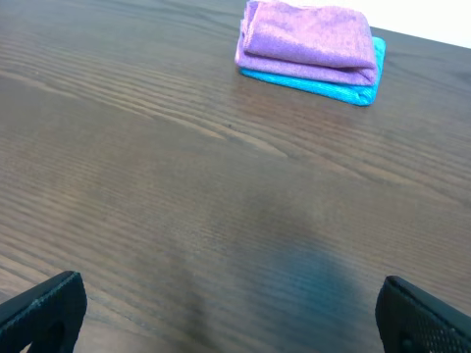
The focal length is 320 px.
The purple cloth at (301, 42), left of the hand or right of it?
right
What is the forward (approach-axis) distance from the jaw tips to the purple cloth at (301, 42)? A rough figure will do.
0.29 meters
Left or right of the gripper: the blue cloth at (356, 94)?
right
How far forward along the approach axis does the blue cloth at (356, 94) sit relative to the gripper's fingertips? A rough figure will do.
0.29 meters
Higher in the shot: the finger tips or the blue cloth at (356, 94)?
the blue cloth at (356, 94)
